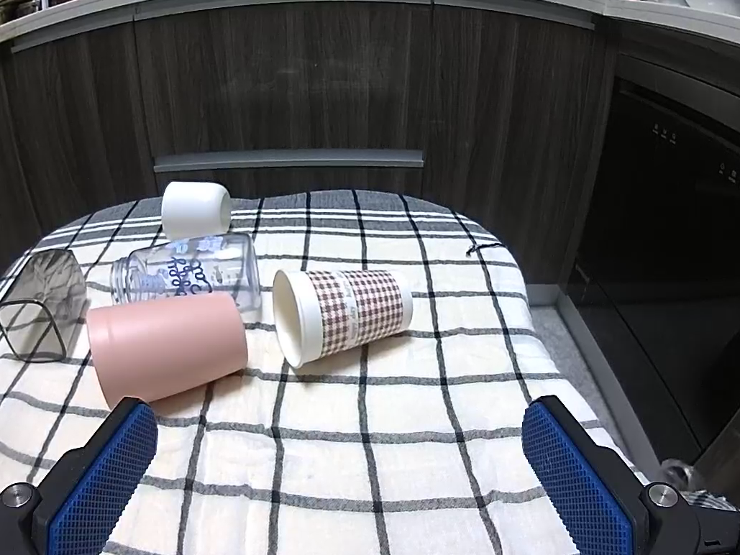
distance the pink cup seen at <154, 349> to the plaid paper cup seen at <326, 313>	12 centimeters.
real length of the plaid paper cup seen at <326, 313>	11 centimeters.
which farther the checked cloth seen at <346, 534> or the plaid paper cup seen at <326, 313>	The plaid paper cup.
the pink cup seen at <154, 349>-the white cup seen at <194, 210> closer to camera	The pink cup.
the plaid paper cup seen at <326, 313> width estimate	6 centimeters.
